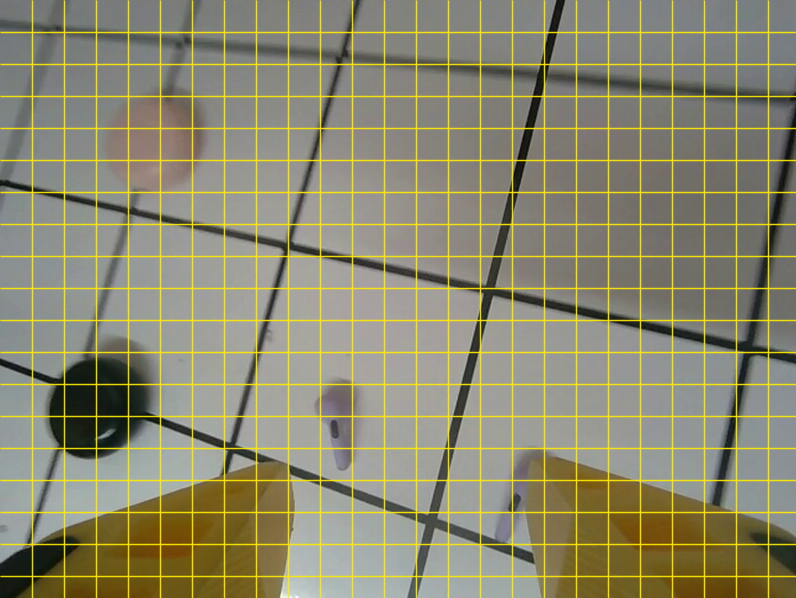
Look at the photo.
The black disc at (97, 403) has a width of 0.05 metres.
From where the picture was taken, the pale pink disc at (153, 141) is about 0.25 metres away.
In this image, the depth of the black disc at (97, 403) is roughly 0.24 metres.
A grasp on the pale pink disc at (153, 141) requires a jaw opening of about 0.05 metres.
